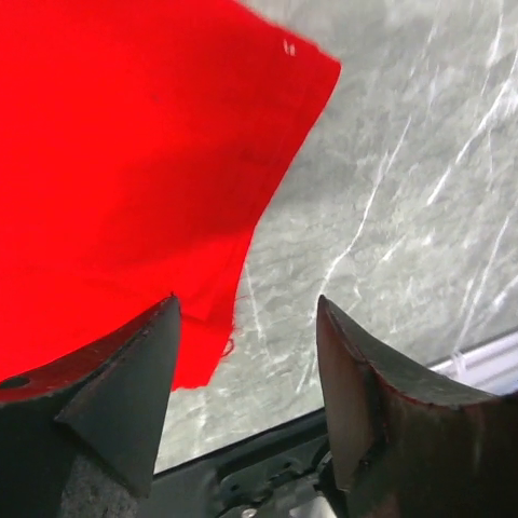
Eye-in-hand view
how far till the fingertips are even with the red cloth at (104,148)
Use cm. A rough figure will do. Return JSON.
Answer: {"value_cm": 7}
Verify: TCP axis passes within 4 centimeters of the red cloth at (104,148). Return JSON.
Answer: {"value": false}
